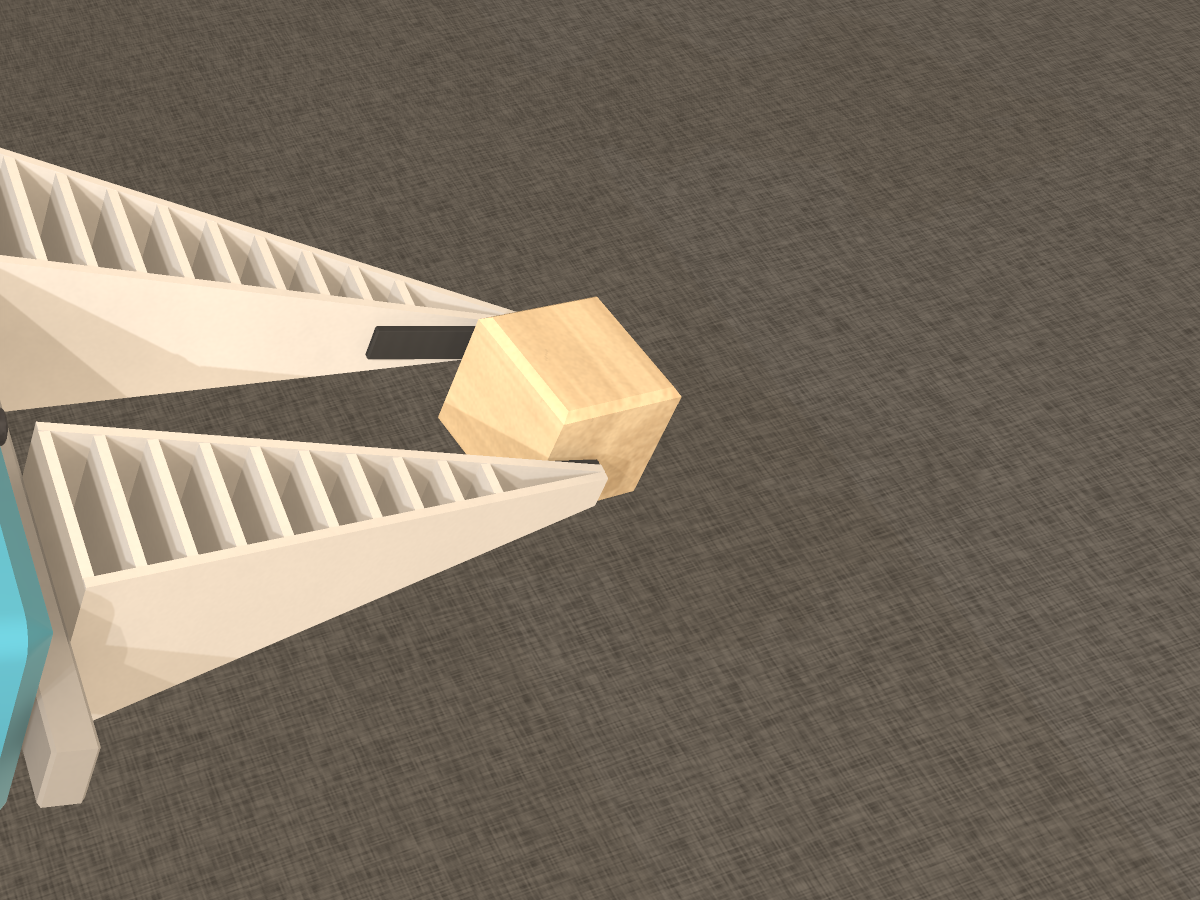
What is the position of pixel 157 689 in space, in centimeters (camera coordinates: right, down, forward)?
(-6.0, 3.2, 28.8)

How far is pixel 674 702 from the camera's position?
1.277 metres

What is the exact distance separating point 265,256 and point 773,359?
1212mm

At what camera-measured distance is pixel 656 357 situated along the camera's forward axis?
1.531 meters

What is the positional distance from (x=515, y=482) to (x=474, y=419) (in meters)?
0.020

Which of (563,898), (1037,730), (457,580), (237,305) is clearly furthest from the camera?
(457,580)

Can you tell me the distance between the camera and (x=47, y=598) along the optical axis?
0.270 meters

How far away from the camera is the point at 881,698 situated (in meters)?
1.277

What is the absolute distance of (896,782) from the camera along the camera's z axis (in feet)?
4.028

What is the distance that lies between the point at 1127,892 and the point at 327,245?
79.7cm

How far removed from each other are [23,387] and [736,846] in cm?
92.2

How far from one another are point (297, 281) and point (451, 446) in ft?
3.692

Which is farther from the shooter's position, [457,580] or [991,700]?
[457,580]

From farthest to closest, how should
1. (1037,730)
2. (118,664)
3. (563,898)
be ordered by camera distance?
1. (1037,730)
2. (563,898)
3. (118,664)

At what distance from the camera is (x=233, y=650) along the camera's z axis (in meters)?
0.294

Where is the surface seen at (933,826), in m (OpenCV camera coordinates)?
(0.188, 0.212, 1.203)

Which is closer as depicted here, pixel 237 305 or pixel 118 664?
pixel 118 664

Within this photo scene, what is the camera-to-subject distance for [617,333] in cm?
34.0

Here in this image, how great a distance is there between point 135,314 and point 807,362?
4.035 ft

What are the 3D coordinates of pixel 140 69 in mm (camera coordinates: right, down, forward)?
(-398, -329, 1848)

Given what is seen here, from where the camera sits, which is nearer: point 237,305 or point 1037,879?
point 237,305

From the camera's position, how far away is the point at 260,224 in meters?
1.666

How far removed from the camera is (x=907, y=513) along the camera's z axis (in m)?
1.401
